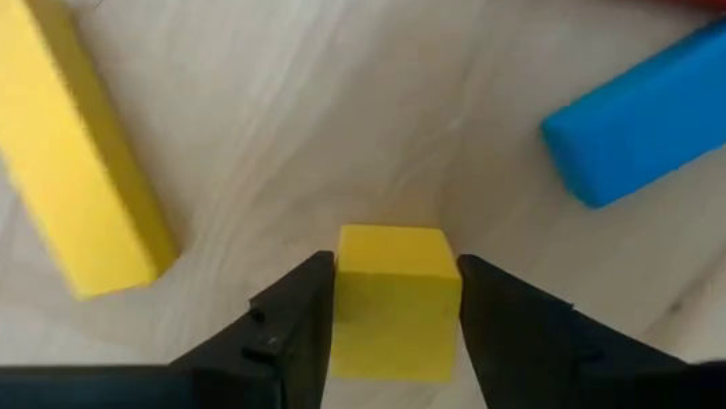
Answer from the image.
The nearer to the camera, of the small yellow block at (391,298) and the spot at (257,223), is the small yellow block at (391,298).
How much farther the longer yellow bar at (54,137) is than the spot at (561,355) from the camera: 5 centimeters.
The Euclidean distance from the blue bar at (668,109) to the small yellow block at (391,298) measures 8 centimeters.
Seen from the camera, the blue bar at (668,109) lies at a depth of 10 centimeters.
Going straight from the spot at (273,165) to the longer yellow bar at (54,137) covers 5 centimeters.
